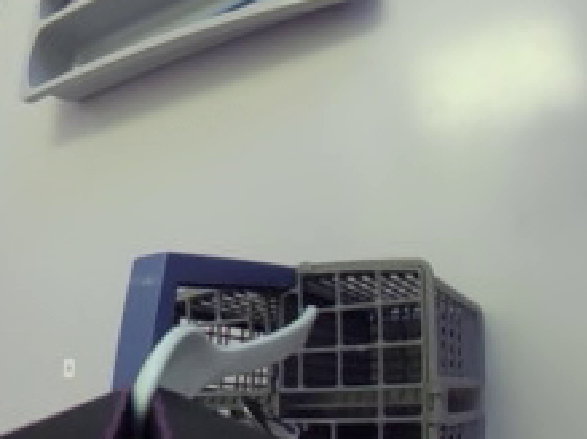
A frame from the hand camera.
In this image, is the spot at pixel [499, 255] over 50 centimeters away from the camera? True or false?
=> False
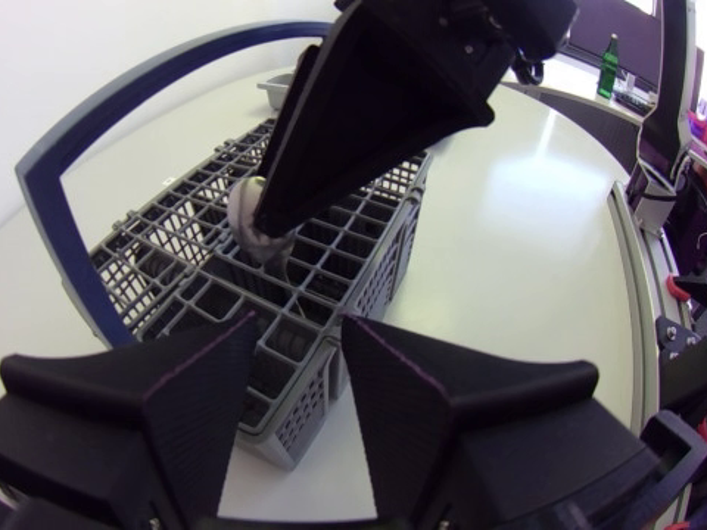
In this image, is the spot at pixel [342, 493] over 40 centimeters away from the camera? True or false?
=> False
